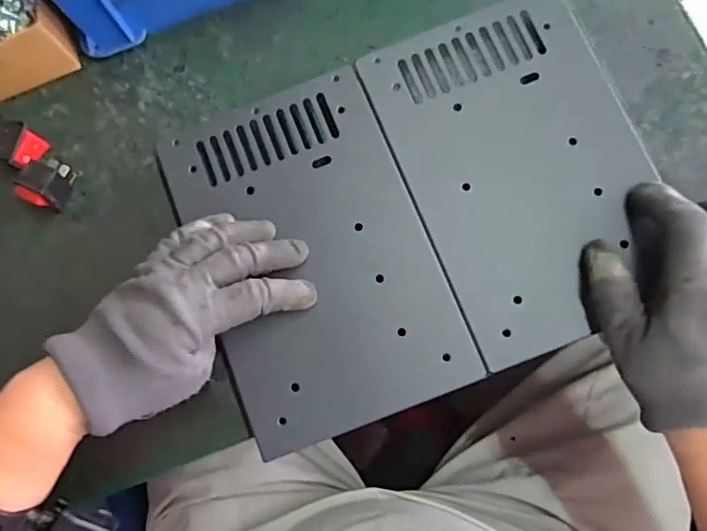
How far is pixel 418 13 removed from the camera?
0.411 meters

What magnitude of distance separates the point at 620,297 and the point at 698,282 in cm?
3.9

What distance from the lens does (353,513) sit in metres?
0.446

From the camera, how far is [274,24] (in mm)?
412

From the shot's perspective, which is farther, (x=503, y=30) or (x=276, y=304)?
(x=503, y=30)

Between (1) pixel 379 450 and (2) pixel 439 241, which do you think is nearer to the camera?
(2) pixel 439 241

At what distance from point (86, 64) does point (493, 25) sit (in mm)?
301

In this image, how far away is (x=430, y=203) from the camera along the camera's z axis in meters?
0.370

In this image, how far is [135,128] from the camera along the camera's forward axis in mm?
401

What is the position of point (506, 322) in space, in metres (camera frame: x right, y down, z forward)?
(0.096, 0.036, 0.358)

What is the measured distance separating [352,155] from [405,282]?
9.4 centimetres

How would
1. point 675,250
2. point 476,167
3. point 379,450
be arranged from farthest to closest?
point 379,450, point 476,167, point 675,250

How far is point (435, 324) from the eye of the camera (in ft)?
1.166

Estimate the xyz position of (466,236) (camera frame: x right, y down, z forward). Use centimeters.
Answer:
(7.2, -1.9, 36.6)

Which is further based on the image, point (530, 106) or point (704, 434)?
point (530, 106)

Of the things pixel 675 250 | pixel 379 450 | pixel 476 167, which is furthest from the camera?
pixel 379 450

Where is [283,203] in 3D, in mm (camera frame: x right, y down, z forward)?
(-48, -42, 374)

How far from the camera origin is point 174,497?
1.622 ft

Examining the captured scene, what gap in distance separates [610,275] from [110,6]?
363mm

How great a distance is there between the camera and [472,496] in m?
0.517

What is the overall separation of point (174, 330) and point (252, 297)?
0.048 metres

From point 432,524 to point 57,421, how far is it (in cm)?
29.0

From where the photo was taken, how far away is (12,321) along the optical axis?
14.70 inches
